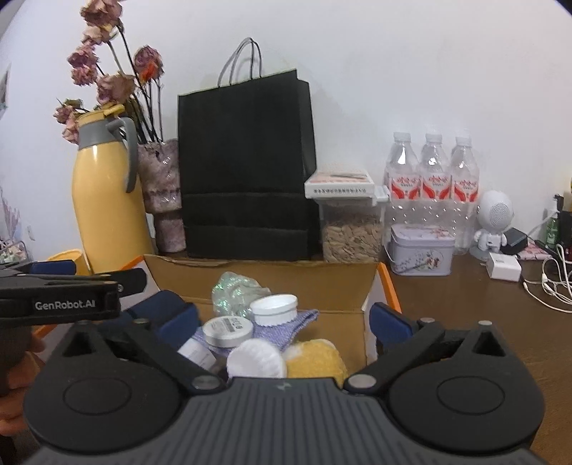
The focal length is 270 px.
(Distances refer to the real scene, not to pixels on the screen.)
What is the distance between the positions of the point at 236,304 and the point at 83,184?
33.5cm

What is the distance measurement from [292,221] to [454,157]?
0.33 m

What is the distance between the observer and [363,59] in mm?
414

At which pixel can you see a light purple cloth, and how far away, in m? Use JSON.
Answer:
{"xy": [286, 327], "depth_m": 0.207}

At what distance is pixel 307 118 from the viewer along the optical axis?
0.41 meters

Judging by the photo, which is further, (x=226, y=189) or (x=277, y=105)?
(x=226, y=189)

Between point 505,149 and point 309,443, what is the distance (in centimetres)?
60.5

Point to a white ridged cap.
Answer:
[256,363]

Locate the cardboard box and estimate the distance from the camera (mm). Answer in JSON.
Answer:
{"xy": [361, 286], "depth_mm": 301}

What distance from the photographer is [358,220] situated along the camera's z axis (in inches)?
16.05

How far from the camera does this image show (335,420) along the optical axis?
0.04m

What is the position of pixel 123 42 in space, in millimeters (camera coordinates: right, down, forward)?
(-461, -560, 494)

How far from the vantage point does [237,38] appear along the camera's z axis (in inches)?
17.94

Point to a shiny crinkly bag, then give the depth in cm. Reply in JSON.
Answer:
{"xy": [234, 292], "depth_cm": 28.6}

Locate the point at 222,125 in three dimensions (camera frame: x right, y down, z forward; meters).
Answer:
(-0.110, -0.200, 0.430)

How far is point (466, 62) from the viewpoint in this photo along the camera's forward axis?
0.35 m

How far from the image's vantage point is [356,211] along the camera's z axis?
0.40 metres

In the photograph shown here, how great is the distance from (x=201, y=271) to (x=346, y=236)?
230mm

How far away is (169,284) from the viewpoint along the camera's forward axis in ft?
1.18

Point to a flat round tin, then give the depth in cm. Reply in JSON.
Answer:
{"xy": [228, 331], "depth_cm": 19.7}

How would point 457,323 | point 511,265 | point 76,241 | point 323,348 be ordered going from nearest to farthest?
point 323,348 → point 457,323 → point 511,265 → point 76,241

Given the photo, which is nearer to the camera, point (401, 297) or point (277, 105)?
point (401, 297)

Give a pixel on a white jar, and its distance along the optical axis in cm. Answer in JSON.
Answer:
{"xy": [274, 309], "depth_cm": 21.3}
